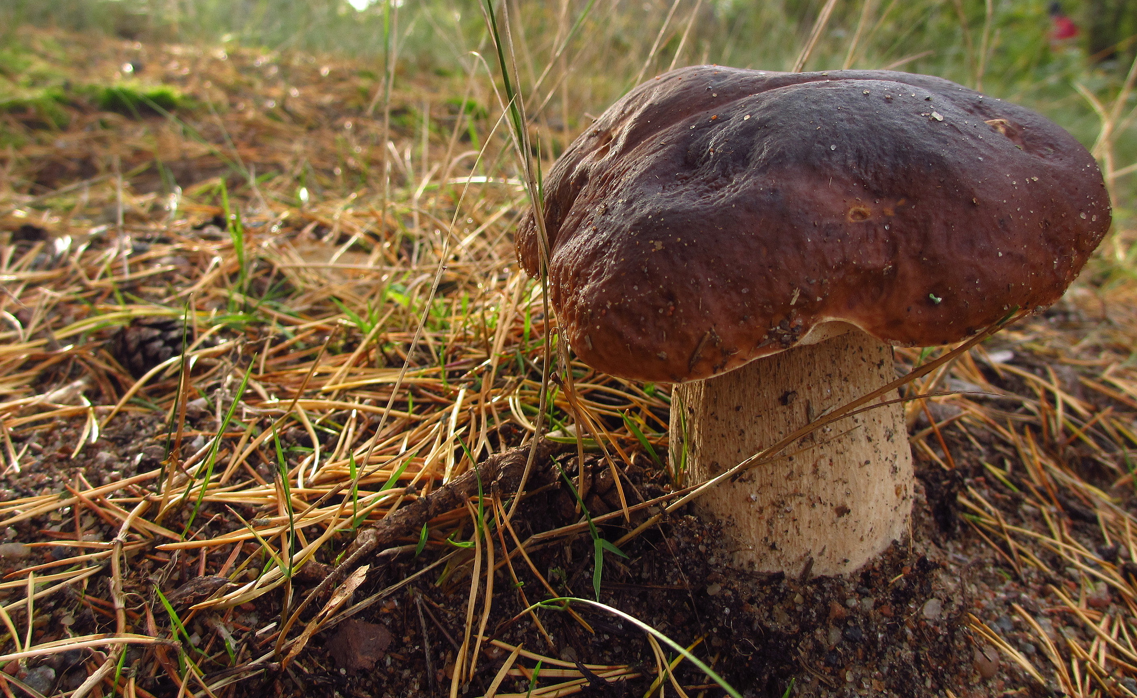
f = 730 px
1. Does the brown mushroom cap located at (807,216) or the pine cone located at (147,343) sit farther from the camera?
the pine cone
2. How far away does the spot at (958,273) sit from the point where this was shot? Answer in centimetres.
19.4 cm
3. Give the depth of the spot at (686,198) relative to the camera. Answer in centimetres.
19.8 cm
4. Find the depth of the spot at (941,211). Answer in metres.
0.194 m
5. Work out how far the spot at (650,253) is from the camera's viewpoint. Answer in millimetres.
193 mm
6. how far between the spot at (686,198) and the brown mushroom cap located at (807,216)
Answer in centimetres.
3.2 cm
